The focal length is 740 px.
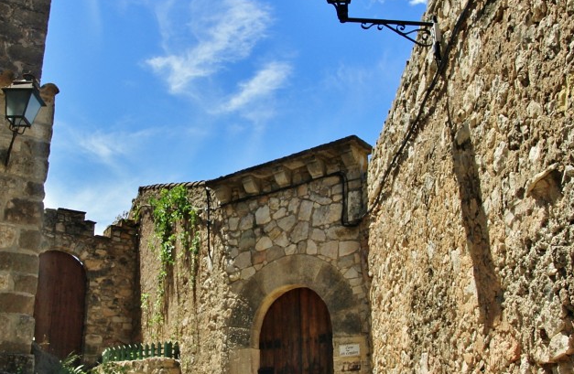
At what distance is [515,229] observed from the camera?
3763mm

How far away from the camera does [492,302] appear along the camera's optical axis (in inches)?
162

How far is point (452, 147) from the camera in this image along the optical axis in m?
4.74

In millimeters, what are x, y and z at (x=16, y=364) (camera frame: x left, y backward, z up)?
(2301, -6245, -1515)

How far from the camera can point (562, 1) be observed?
3.29 metres

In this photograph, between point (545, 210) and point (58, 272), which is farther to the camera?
point (58, 272)

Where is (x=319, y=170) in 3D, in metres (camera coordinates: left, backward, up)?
(-0.34, -8.11, 0.18)

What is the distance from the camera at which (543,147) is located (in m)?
3.43

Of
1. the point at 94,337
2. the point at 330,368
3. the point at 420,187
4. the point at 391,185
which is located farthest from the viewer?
the point at 94,337

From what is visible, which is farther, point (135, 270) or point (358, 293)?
point (135, 270)

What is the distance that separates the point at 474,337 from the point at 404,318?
1691mm

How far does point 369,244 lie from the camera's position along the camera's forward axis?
7.51 metres

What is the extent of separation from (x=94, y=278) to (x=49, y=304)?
35.2 inches

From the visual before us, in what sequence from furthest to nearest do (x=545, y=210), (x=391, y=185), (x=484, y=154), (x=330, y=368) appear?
(x=330, y=368) → (x=391, y=185) → (x=484, y=154) → (x=545, y=210)

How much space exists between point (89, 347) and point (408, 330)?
8.47 metres

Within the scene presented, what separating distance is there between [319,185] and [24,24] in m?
3.60

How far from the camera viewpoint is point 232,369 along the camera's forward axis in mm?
8321

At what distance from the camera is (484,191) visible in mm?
4173

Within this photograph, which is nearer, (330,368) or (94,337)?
(330,368)

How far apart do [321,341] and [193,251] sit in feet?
8.37

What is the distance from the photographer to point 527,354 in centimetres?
363

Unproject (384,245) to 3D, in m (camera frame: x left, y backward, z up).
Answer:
(-0.88, -6.90, -0.54)

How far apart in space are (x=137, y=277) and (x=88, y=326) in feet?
4.04
